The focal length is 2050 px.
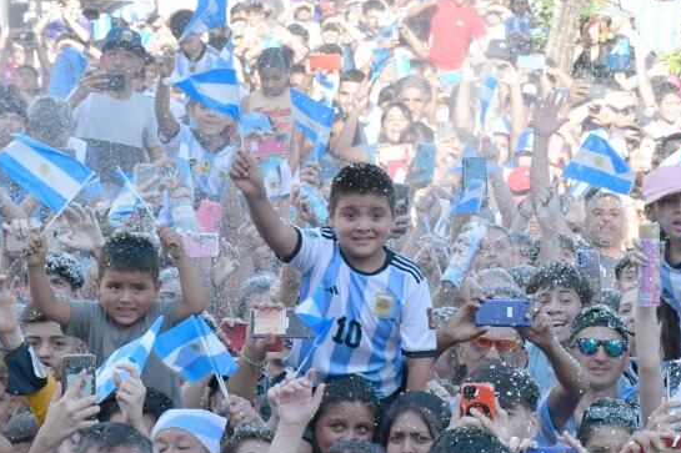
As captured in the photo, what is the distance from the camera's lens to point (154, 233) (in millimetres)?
8368

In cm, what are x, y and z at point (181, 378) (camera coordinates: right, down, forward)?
(-59, 56, 759)

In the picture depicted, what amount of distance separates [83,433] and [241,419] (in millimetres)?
1014

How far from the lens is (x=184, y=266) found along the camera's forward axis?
7.63m

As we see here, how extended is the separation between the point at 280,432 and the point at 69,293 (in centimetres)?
250

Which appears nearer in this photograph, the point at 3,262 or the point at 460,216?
the point at 3,262

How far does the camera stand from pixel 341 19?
68.5 feet

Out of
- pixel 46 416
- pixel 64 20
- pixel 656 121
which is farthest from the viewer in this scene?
pixel 64 20

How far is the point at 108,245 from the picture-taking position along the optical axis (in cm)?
767

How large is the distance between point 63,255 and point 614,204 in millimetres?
3142

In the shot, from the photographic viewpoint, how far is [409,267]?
24.0ft

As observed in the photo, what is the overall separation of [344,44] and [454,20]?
6.43 ft

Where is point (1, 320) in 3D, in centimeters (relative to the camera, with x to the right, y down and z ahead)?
(-114, 32, 692)

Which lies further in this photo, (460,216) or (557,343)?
(460,216)

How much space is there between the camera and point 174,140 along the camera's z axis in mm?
12104

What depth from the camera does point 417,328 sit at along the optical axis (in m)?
7.31

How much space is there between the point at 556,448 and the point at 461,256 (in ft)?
12.8

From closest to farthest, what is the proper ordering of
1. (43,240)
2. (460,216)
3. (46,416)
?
(46,416) → (43,240) → (460,216)

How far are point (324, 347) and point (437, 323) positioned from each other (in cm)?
117

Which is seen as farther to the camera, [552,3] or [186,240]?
[552,3]

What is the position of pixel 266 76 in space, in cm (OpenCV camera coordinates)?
(-43, -87, 1200)

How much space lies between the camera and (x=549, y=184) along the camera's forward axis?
37.9ft

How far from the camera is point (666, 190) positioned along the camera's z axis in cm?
820
